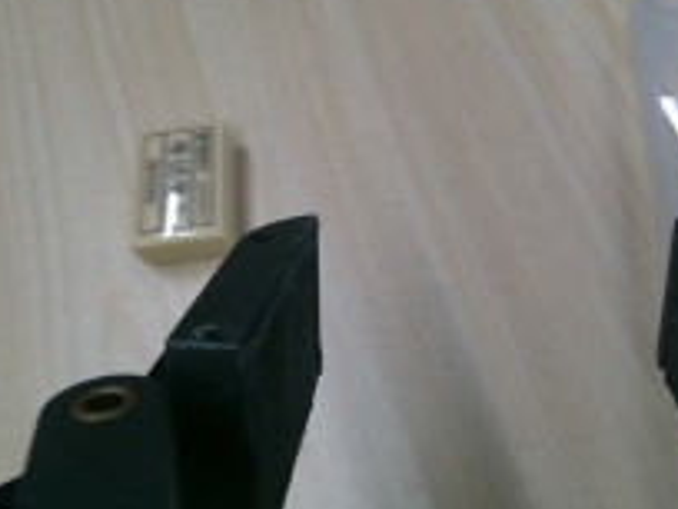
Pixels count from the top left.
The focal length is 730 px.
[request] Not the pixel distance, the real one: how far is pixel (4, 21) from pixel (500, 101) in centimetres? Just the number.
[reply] 15.2
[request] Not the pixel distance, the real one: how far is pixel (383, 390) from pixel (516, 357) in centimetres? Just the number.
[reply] 3.1
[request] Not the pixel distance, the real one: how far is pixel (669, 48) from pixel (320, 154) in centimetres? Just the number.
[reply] 9.8
